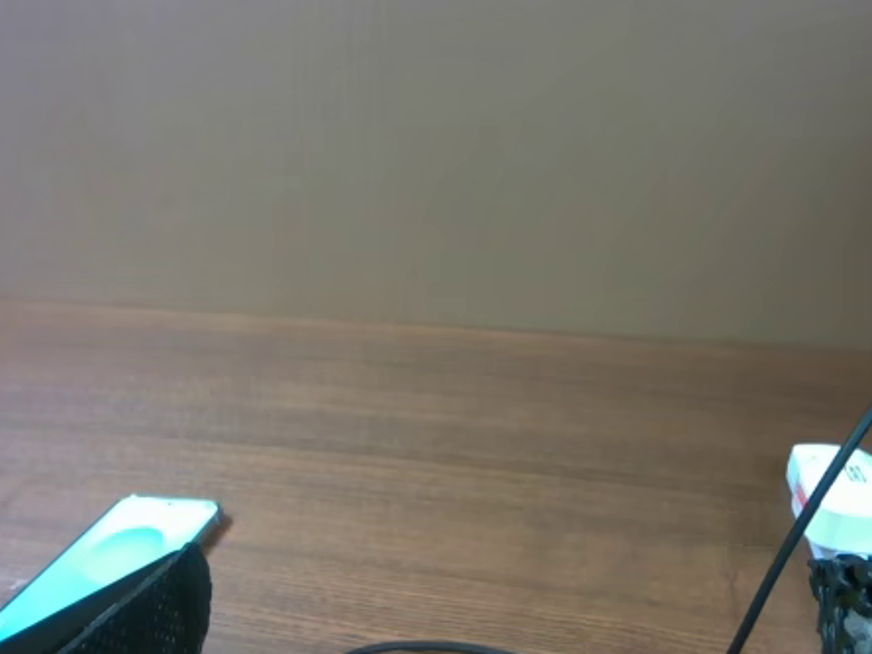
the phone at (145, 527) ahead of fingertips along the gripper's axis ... 0.22 meters
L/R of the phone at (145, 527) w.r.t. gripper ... left
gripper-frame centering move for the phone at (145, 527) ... left 0.22 meters, then down 0.17 meters
